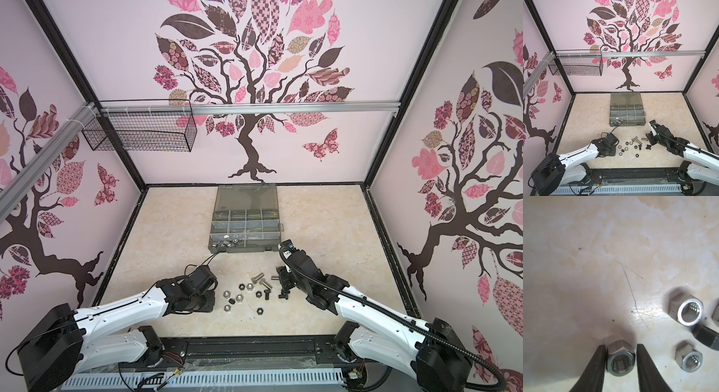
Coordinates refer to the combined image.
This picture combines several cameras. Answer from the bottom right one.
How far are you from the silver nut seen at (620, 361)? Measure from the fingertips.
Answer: about 1.0 centimetres
